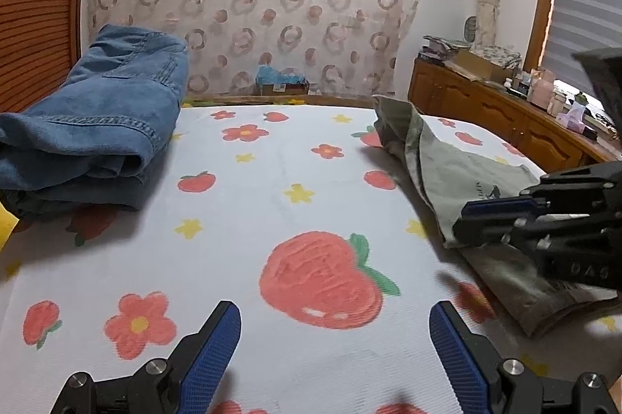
**I need the width of the large printed strawberry at (321, 279).**
Approx. 3.0 inches

**Which one is more distant from the lens: the large printed strawberry at (321, 279) or the bed at (292, 372)?**
The large printed strawberry

